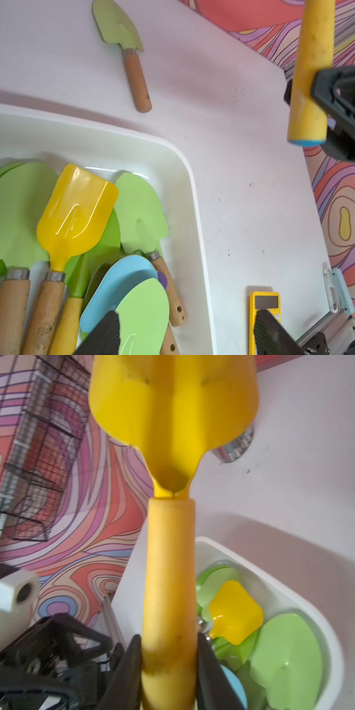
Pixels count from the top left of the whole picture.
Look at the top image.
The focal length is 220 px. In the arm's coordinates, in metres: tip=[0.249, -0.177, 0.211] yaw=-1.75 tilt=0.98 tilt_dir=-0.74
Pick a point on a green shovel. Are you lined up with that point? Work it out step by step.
Green shovel: pixel (118, 28)
Where the gripper would land if lowered straight down: (80, 295)
Gap right in the picture ≈ 0.008 m
Gap up in the picture ≈ 0.353 m
Picture right, in the arm's axes = (cos(yaw), sin(yaw)) = (cos(-1.75), sin(-1.75)) = (-0.178, -0.984)
Picture up, in the arm's axes = (-sin(yaw), cos(yaw)) = (0.984, -0.178)
Move = gap right × picture right + gap up × picture up = 0.008 × (-0.178, -0.984) + 0.353 × (0.984, -0.178) = (0.346, -0.071) m
Goal = tip + move = (0.249, -0.177) + (0.346, -0.071) = (0.595, -0.248) m
Length of the move = √(0.346² + (-0.071)²) = 0.353 m
Lined up (within 0.02 m)? 0.353 ≥ 0.02, so no
